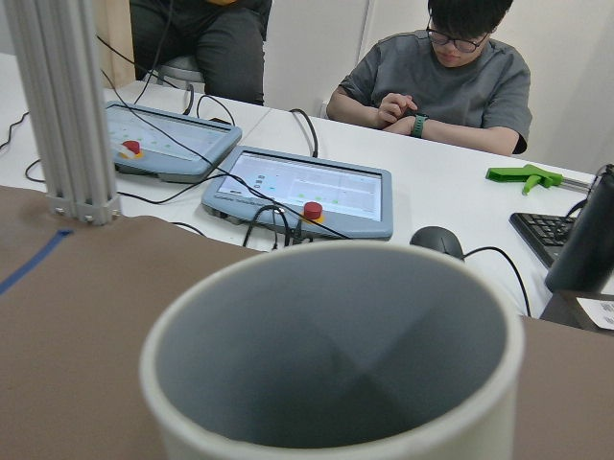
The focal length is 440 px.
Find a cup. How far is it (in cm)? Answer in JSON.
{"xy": [331, 350], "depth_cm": 14.9}
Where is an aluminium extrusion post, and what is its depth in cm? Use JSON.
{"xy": [52, 31], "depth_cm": 35.8}
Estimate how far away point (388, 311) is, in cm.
14.0
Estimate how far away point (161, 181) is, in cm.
75.2
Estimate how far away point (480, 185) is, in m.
0.91
